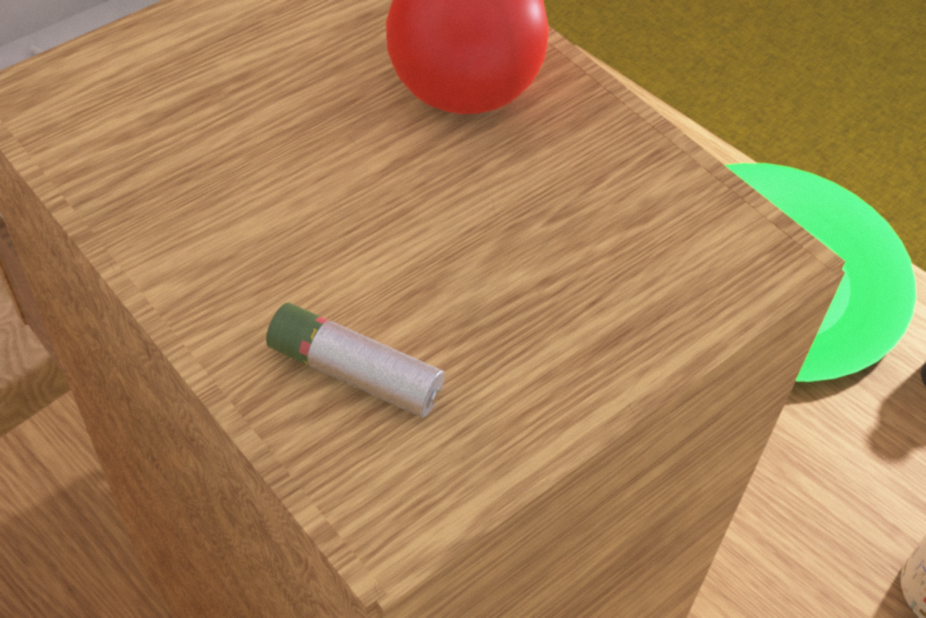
Question: Please determine how far apart the point at [19, 480] and the battery at [355, 359] are. Round it. Tell me briefly.
Answer: Roughly 63 cm in a straight line.

Question: Estimate the distance between the camera and the battery at [355, 359]. Round it. Tell me briefly.
Answer: It's roughly 43 cm from the lens.

Question: Is the point at [846, 278] farther from the camera than the point at [906, 240], or is it the other way around? Tell me briefly.
Answer: The point at [906, 240].

Question: What is the distance between the point at [397, 119] and the point at [846, 278], measured point to point? Round it. Tell me briefly.
Answer: Roughly 70 cm in a straight line.

Question: What's the straight distance from the point at [884, 248] over to the point at [587, 143]? Round it. Tell me briefly.
Answer: About 69 cm.

